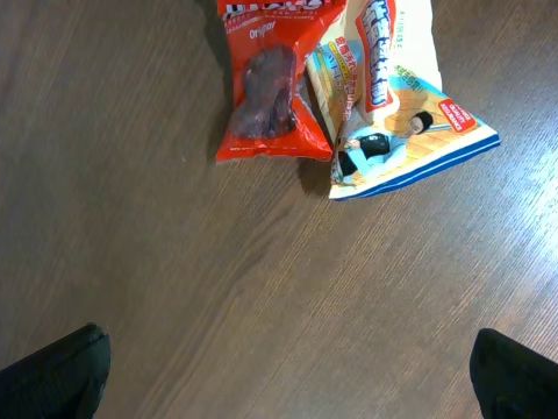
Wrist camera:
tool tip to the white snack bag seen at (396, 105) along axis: 23.3 centimetres.
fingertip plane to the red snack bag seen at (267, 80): 24.9 centimetres.
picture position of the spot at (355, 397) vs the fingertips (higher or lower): Lower.
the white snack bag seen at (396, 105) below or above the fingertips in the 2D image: Above.
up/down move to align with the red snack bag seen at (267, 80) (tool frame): Up: 3.8 centimetres.
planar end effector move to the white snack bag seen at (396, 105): Right: 8.4 centimetres, then up: 2.2 centimetres.
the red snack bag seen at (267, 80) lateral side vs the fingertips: Left.
